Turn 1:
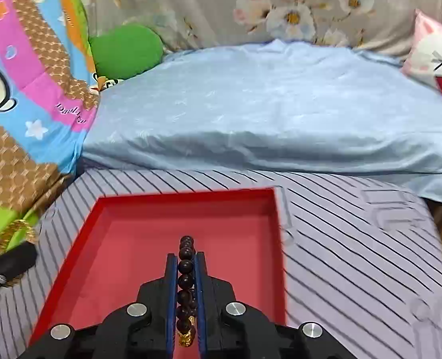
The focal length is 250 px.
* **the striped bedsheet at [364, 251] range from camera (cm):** 26
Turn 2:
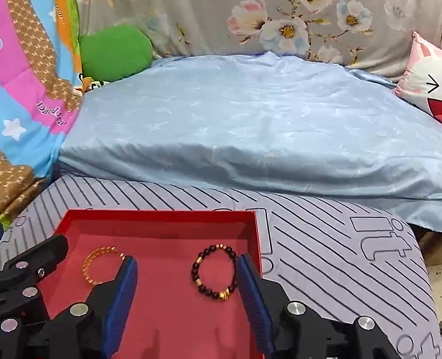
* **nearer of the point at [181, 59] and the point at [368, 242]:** point at [368, 242]
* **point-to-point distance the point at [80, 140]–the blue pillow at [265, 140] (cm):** 39
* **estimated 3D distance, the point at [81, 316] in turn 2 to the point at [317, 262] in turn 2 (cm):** 27
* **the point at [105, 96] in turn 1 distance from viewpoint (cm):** 78
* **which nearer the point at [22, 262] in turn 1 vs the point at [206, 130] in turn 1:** point at [22, 262] in turn 1
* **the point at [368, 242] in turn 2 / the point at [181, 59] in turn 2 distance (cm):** 105
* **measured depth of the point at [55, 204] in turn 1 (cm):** 40
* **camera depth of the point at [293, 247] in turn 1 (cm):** 28
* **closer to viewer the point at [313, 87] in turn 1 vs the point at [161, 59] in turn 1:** point at [313, 87] in turn 1
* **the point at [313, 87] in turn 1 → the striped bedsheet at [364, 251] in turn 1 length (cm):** 49
